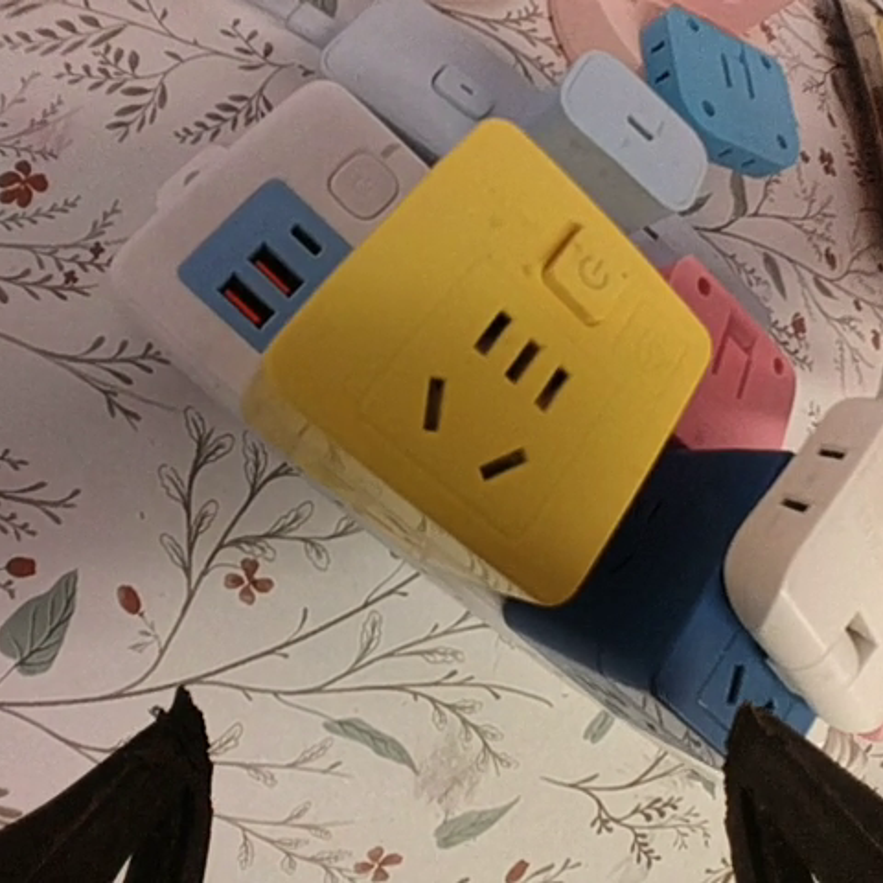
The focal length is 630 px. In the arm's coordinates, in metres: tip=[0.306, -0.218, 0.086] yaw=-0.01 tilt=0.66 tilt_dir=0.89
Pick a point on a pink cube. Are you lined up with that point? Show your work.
Pink cube: pixel (742, 403)
Going straight down, the gripper lands at: (342, 633)
Gap right in the picture ≈ 0.104 m
Gap up in the picture ≈ 0.065 m
Picture right, in the arm's axes = (cos(yaw), sin(yaw)) = (cos(-0.01), sin(-0.01)) = (1.000, -0.010)
Picture up, in the arm's axes = (-sin(yaw), cos(yaw)) = (0.010, 1.000)
Move = gap right × picture right + gap up × picture up = 0.104 × (1.000, -0.010) + 0.065 × (0.010, 1.000) = (0.105, 0.064) m
New position = tip + move = (0.306, -0.218) + (0.105, 0.064) = (0.411, -0.154) m
Length of the move = √(0.105² + 0.064²) = 0.123 m
Lined up (within 0.02 m)? 0.123 ≥ 0.02, so no
